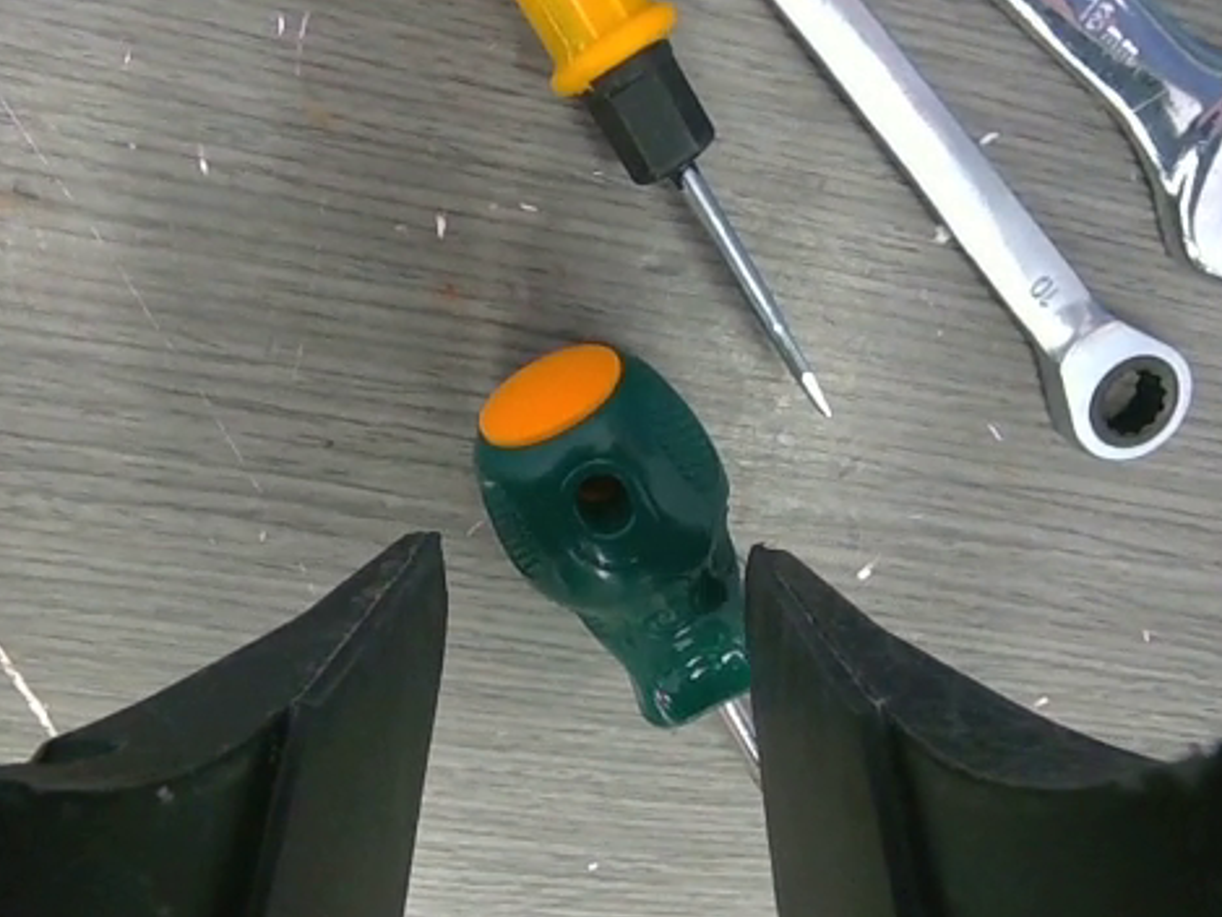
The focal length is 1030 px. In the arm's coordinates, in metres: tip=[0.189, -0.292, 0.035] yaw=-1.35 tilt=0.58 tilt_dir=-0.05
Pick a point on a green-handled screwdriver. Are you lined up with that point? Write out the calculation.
Green-handled screwdriver: pixel (600, 478)
Going straight down, the gripper lands at: (589, 566)
Offset right in the image ≈ 0.001 m
Offset up in the image ≈ 0.016 m
Image right, in the arm's axes = (cos(yaw), sin(yaw)) = (cos(-1.35), sin(-1.35)) = (0.219, -0.976)
Image up, in the arm's axes = (-sin(yaw), cos(yaw)) = (0.976, 0.219)
Move = offset right * image right + offset up * image up = 0.001 * (0.219, -0.976) + 0.016 * (0.976, 0.219) = (0.016, 0.003) m
New position = tip + move = (0.189, -0.292) + (0.016, 0.003) = (0.205, -0.289) m
Length of the move = sqrt(0.016^2 + 0.003^2) = 0.016 m
Lined up (within 0.02 m)? 0.016 < 0.02, so yes
